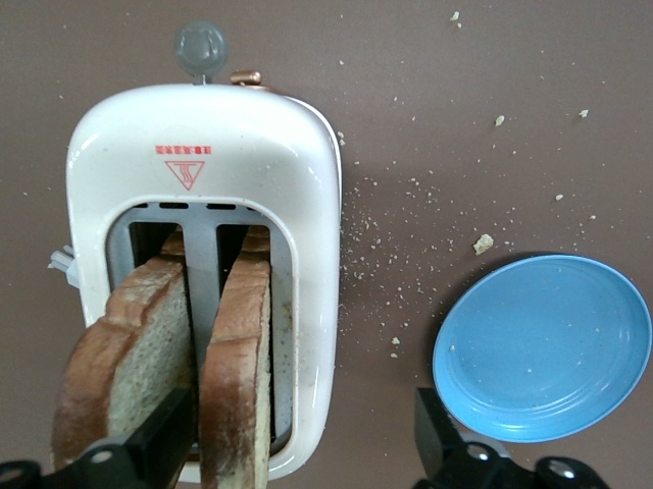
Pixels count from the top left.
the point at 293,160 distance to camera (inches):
6.9
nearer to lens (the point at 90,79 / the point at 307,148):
point at 307,148
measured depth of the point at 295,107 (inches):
7.3
